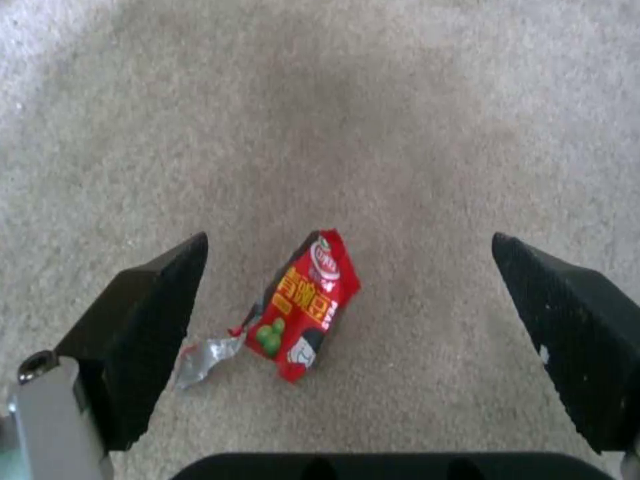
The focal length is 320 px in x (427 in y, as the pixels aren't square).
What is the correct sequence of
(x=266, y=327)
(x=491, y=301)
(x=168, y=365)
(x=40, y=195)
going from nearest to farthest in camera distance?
(x=168, y=365), (x=266, y=327), (x=491, y=301), (x=40, y=195)

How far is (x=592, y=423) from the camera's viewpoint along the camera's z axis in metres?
0.074

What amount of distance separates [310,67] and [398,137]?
0.085 metres

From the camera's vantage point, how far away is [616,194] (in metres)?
0.213

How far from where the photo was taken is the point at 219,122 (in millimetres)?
248

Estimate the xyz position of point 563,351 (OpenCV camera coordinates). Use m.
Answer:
(0.063, 0.022, 0.084)

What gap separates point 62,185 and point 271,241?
0.527ft

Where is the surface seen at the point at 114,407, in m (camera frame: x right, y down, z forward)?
(-0.046, 0.028, 0.072)

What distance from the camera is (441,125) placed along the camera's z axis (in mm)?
239

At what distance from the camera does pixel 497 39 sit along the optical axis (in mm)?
262

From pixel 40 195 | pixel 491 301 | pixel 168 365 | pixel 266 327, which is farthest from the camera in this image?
pixel 40 195

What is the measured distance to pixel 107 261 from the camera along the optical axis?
0.214 meters

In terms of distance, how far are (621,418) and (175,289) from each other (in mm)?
112

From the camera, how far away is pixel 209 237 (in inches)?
8.54

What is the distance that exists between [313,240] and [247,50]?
16.1 centimetres

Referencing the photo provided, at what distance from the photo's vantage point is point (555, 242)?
20.5cm

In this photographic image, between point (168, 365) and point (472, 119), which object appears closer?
point (168, 365)

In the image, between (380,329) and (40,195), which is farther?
(40,195)

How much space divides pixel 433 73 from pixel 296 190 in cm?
13.1

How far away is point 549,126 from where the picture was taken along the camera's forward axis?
23.4cm

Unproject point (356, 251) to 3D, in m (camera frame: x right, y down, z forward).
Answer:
(0.023, 0.006, 0.210)

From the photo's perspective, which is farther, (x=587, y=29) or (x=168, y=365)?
(x=587, y=29)

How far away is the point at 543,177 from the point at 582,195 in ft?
0.081
